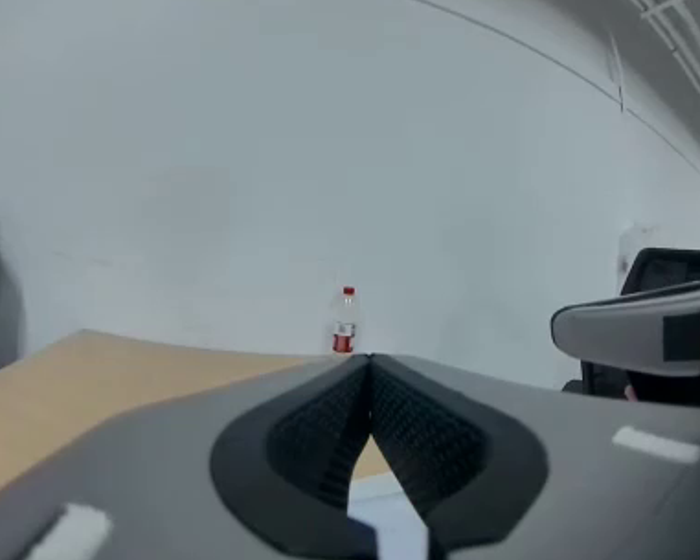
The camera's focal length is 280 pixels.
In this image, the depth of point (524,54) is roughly 35in.
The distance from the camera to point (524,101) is 36in.
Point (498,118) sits 36in from the camera.
